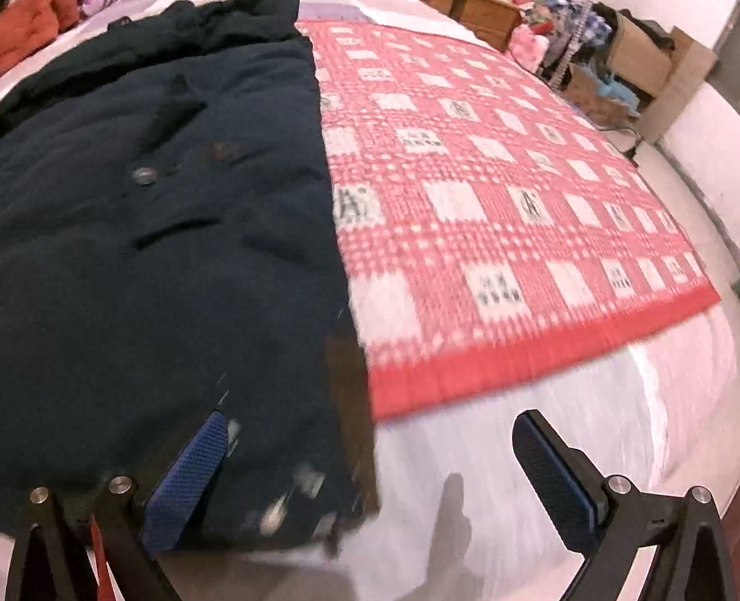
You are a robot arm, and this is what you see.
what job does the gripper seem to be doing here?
it looks like it's about to handle or fold the dark fabric item on the bed.
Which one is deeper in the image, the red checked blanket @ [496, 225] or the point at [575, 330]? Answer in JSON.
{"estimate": "red checked blanket @ [496, 225]"}
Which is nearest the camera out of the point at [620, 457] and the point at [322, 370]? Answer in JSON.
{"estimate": "point at [322, 370]"}
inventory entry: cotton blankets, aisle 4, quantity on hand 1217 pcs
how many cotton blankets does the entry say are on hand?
the entry says 1217 pcs are on hand.
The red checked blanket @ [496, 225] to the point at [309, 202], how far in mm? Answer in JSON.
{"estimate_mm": 144}
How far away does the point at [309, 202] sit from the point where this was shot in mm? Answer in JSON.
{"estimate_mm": 188}
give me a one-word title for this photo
bedding
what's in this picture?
a two-fingered gripper is held over a bed with a dark padded piece of clothing or fabric and a red and white checked blanket on it, with clutter in the background.
